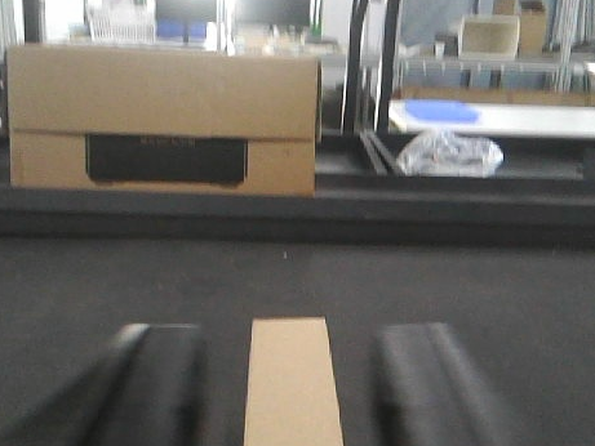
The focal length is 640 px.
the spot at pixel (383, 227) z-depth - 101.9 centimetres
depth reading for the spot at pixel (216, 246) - 97.8 centimetres
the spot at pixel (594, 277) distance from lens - 94.1 centimetres
